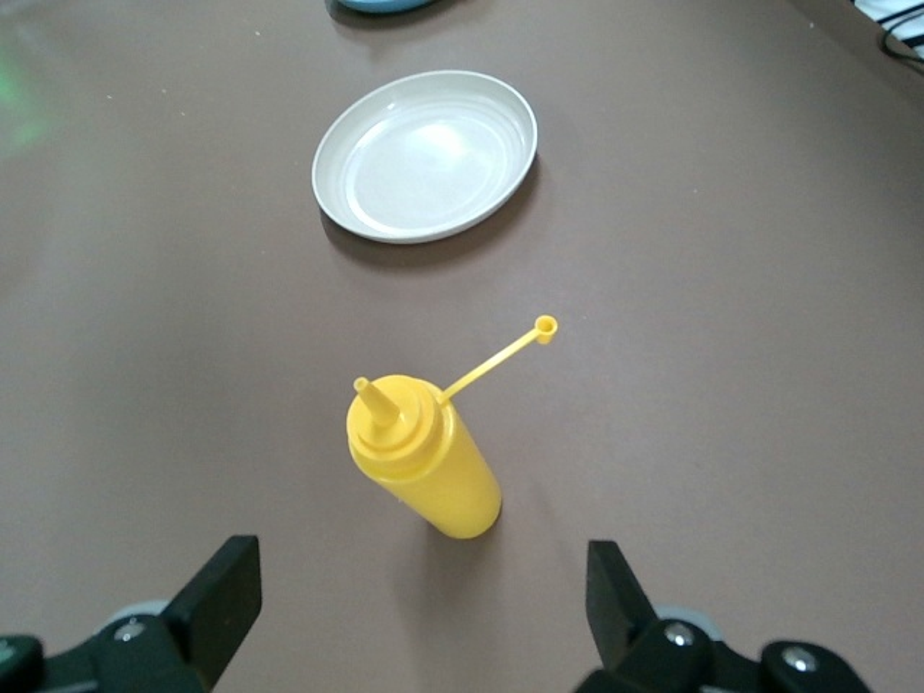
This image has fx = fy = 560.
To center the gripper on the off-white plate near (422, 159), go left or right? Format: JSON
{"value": "left"}

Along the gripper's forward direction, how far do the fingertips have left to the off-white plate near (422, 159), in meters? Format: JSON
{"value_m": 0.359}

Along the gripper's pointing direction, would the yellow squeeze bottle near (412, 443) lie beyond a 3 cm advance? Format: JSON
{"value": true}

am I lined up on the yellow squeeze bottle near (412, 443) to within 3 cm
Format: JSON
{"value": true}

